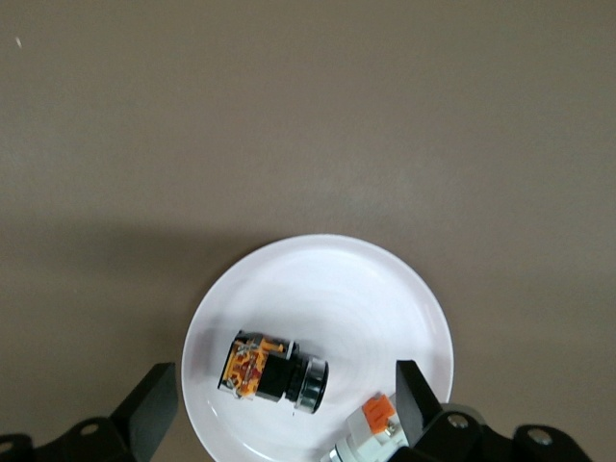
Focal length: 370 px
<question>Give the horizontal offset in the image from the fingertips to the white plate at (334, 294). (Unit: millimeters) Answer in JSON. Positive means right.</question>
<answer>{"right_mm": 29}</answer>
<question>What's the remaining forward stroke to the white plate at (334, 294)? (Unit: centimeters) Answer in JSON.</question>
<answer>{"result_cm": 9.9}</answer>
